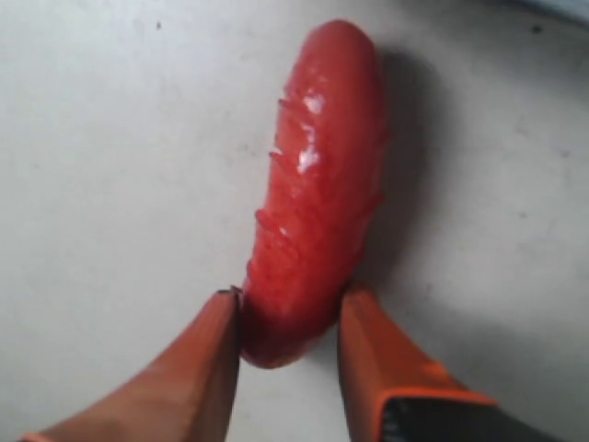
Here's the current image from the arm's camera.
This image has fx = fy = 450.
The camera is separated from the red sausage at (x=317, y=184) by 9.6 cm.
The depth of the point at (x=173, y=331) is 16.0 cm.
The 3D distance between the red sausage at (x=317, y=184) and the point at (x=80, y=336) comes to 12.6 cm.
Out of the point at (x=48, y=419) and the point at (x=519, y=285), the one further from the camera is the point at (x=48, y=419).
